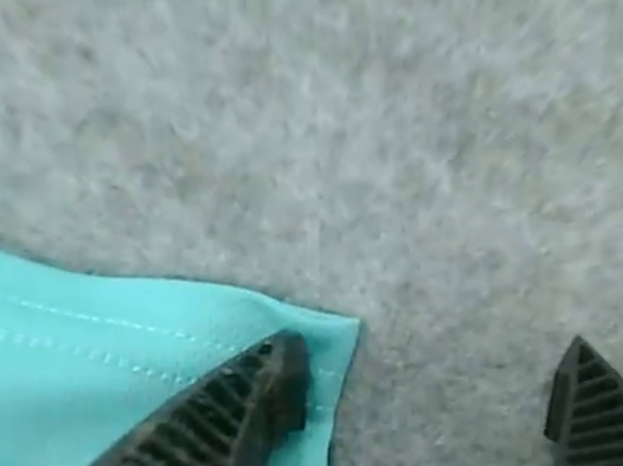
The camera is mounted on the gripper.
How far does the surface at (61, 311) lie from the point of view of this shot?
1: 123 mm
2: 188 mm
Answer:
1
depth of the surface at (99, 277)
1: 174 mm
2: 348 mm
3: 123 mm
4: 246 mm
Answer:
3
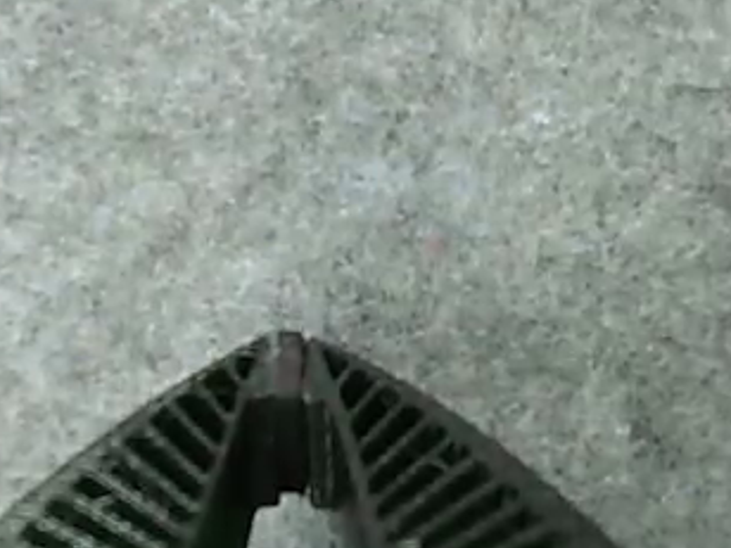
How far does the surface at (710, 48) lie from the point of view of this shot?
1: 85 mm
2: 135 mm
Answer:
2
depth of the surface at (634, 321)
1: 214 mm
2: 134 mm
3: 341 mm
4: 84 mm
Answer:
2
